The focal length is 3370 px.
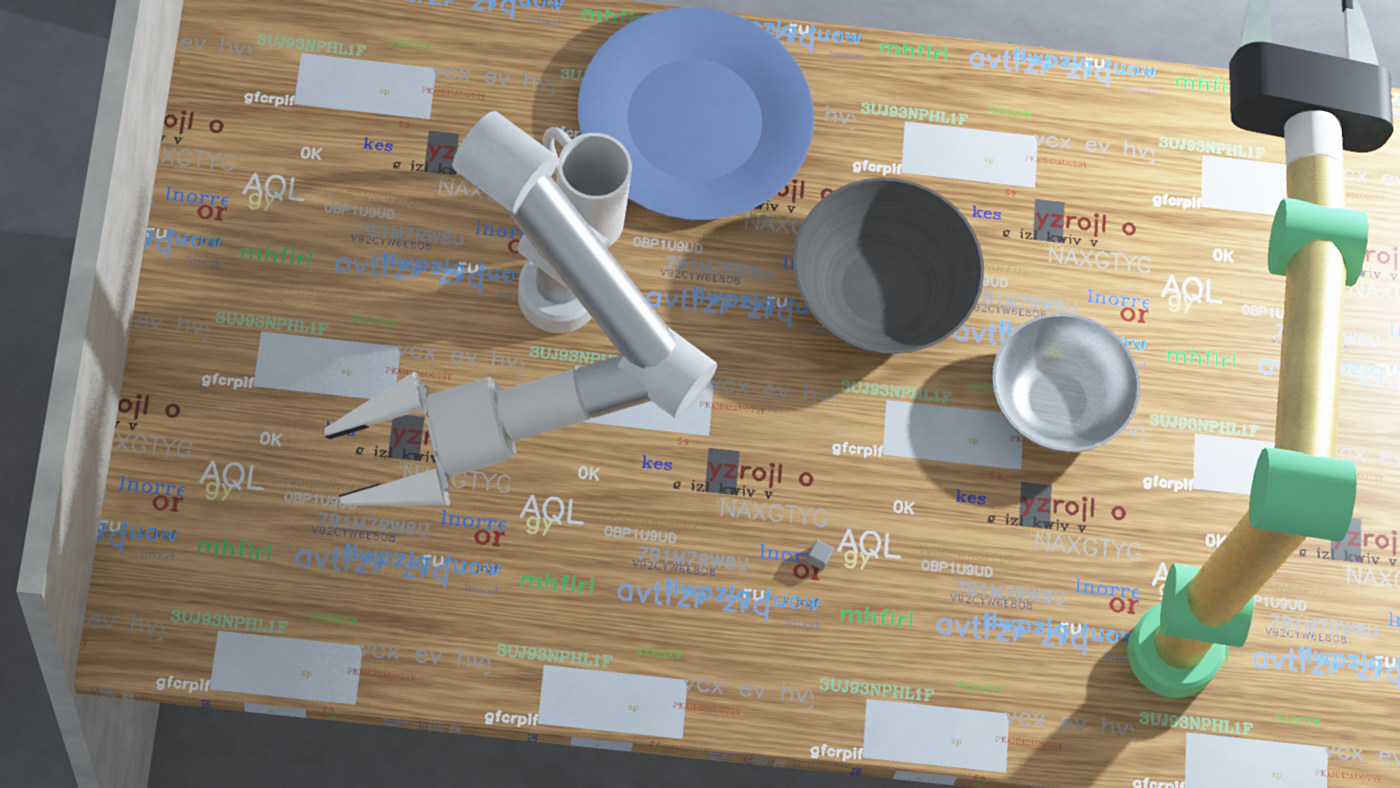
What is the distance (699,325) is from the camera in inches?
121.55

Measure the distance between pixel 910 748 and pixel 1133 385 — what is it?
39.5 centimetres

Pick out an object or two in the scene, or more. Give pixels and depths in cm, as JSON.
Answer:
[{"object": "bowl", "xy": [1066, 382], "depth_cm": 309.3}]

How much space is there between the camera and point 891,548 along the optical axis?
3022mm

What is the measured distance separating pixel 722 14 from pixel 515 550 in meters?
0.567

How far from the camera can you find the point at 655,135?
3.152m

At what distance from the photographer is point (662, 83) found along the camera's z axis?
10.410 ft

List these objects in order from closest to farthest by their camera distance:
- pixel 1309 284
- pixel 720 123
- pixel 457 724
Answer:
pixel 1309 284 < pixel 457 724 < pixel 720 123

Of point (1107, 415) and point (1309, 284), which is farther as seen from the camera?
point (1107, 415)

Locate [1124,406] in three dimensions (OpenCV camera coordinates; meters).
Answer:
(0.386, 0.011, 3.063)

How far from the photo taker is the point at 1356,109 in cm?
279.1

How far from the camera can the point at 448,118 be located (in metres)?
3.144

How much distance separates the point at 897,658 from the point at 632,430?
315mm

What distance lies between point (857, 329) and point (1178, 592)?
1.384 ft

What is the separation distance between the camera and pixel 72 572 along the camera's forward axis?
2822 millimetres

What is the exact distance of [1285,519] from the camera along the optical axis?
2540mm

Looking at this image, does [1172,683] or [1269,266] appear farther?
[1172,683]

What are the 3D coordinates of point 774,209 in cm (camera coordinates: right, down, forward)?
(6.9, -17.2, 313.8)
